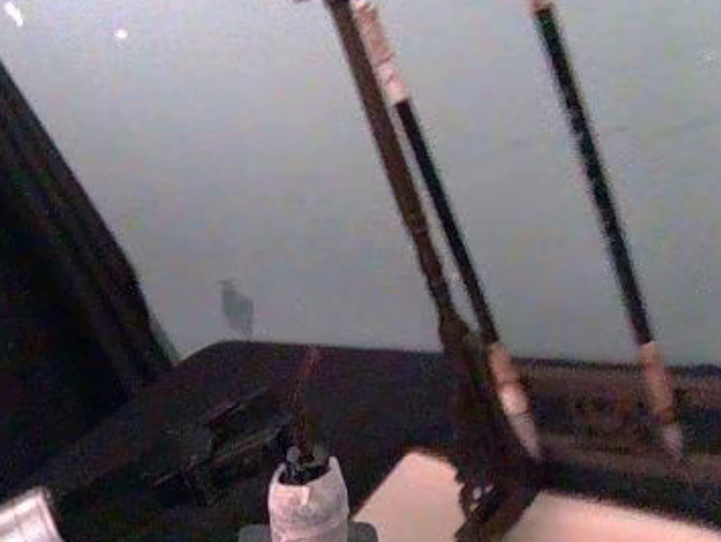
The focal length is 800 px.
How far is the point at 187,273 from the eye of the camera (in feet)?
3.126

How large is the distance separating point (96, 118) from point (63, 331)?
0.285 metres

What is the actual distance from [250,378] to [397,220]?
0.871 feet

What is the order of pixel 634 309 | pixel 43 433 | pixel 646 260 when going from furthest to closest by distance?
pixel 43 433 → pixel 646 260 → pixel 634 309

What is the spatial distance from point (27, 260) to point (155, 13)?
1.302 ft

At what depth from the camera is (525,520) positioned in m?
0.496

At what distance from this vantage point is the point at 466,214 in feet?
2.093

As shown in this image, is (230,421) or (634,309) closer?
(634,309)

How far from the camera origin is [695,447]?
404 mm

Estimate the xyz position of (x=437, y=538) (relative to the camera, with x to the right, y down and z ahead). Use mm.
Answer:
(48, 170, 508)

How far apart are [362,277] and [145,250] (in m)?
0.359

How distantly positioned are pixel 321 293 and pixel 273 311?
95mm

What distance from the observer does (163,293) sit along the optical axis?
101.9 centimetres

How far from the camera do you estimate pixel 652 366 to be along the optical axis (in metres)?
0.373

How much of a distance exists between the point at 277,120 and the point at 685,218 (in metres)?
0.349

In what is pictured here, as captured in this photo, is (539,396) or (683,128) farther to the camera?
(683,128)

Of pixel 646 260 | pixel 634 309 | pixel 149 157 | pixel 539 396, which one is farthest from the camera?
pixel 149 157

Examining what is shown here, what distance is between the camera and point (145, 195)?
917mm

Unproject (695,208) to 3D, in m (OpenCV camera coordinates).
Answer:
(0.205, -0.039, 0.520)

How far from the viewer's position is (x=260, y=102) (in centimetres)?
71.7

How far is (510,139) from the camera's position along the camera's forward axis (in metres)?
0.577

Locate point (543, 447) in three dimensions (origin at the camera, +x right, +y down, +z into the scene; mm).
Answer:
(101, 99, 457)

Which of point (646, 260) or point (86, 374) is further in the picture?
point (86, 374)
